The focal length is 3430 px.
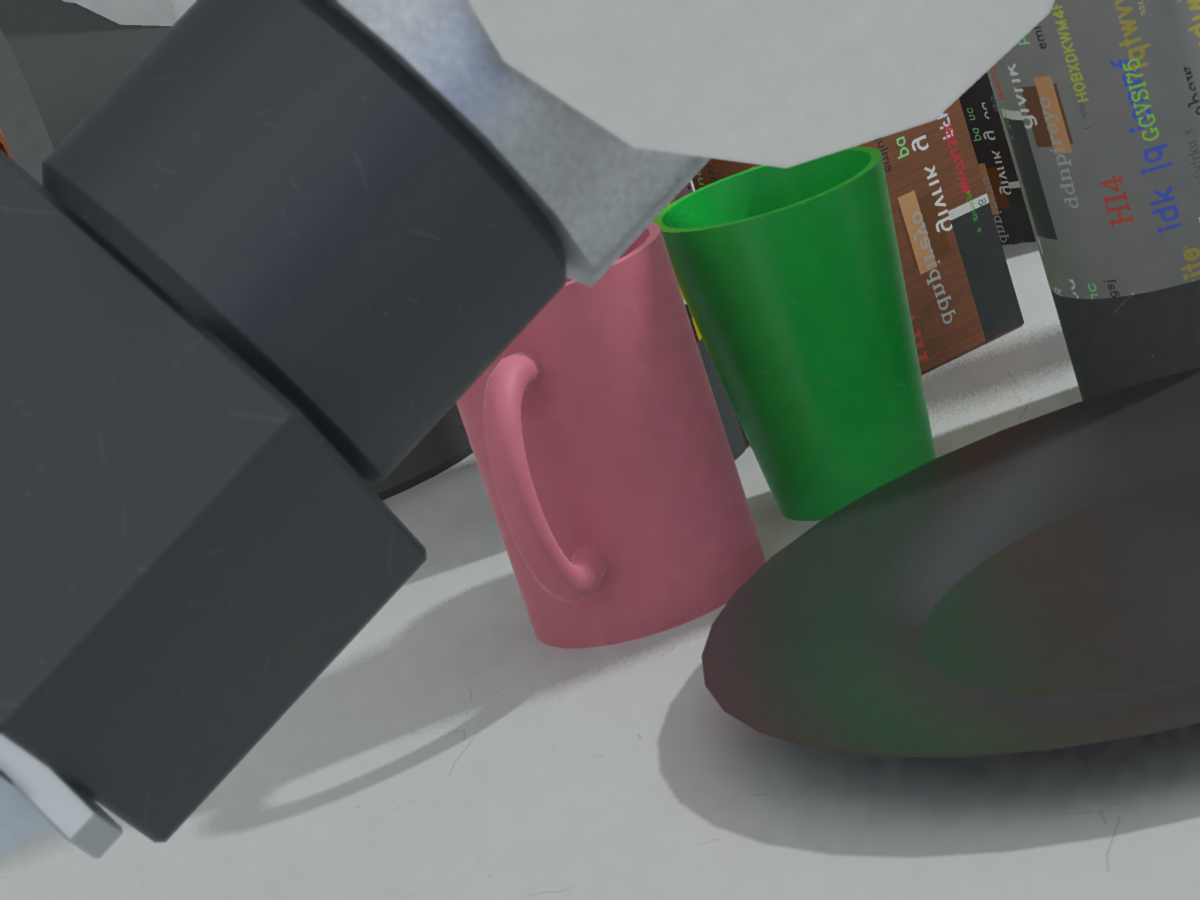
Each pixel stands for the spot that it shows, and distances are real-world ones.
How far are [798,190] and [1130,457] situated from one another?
0.143m

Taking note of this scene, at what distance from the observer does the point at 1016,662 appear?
81.9 centimetres

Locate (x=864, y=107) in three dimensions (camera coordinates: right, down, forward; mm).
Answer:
(38, -50, 498)

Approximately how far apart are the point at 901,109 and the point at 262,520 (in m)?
0.110

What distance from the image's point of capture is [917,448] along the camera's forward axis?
0.983 metres

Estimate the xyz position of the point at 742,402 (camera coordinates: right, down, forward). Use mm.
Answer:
(41, -14, 980)

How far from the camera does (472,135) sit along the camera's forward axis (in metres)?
0.502

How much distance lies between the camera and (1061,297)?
978mm

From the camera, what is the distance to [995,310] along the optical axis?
3.624 feet

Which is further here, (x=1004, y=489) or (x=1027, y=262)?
(x=1027, y=262)

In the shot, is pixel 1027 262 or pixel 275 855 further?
pixel 1027 262

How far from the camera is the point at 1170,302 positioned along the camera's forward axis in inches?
37.47

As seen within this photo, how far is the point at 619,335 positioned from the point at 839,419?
0.085 meters

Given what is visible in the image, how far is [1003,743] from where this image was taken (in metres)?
0.744

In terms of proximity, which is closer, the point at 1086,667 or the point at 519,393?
the point at 1086,667

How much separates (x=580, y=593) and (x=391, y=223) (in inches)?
16.57

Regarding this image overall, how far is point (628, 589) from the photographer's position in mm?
931
